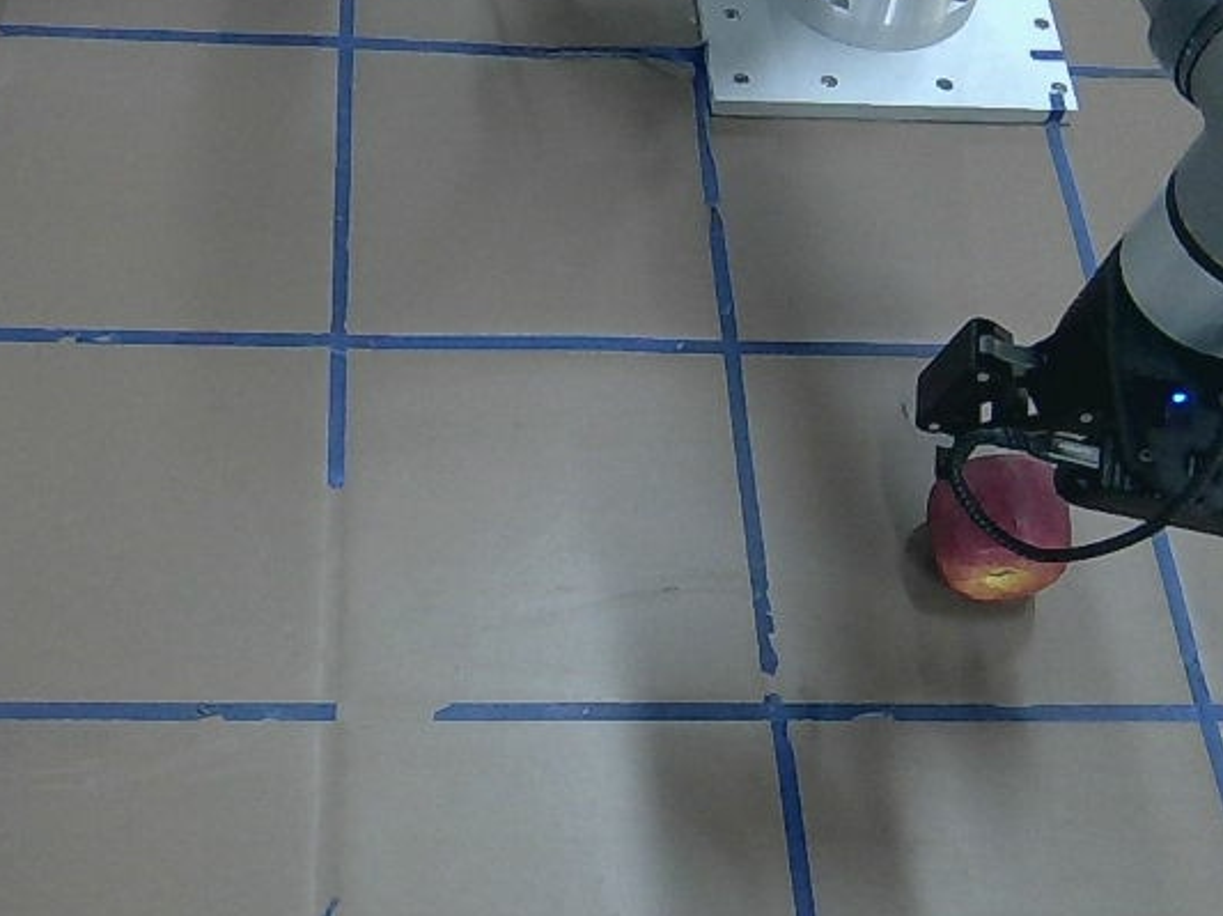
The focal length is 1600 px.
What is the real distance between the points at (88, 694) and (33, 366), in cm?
21.4
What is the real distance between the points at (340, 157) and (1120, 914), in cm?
63.8
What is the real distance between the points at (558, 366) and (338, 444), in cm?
14.5
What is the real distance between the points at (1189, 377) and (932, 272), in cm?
42.0
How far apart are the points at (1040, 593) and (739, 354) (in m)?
0.22
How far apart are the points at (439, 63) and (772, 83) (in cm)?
22.5
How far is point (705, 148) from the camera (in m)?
1.06
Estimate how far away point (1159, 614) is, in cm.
90.3
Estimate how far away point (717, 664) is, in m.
0.87
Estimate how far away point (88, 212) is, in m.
1.01
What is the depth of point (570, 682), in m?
0.86
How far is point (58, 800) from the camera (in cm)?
82.6
